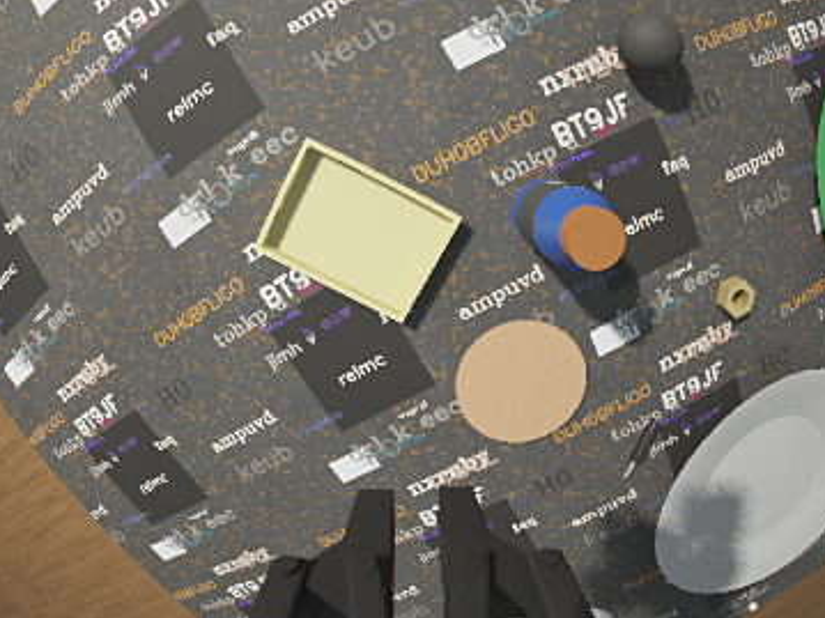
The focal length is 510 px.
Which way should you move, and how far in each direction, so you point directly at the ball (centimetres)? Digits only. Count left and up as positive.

(-13.8, 14.9)

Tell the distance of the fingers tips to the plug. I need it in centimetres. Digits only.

31.3

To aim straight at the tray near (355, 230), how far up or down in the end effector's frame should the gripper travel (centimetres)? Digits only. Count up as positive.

2.5

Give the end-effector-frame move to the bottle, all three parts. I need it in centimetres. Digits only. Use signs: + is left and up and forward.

(-7.3, 4.5, 13.5)

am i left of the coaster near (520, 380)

yep

